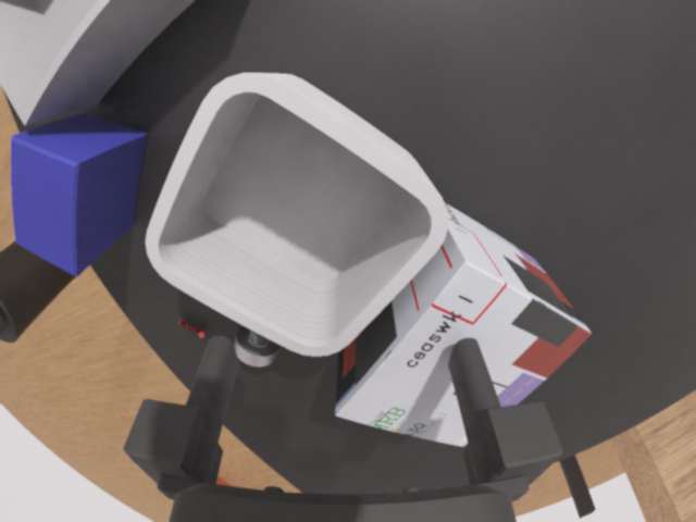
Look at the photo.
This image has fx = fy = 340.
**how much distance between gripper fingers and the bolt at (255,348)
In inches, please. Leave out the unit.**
3.9

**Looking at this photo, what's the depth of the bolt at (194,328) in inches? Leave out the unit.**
9.2

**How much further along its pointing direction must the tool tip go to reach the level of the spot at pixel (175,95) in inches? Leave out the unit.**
3.5

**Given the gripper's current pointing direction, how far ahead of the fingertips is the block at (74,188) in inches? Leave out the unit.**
0.9

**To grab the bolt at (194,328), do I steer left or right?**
left

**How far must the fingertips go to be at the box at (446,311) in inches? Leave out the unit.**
1.8

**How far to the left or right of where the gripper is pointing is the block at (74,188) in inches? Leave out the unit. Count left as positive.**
4.7

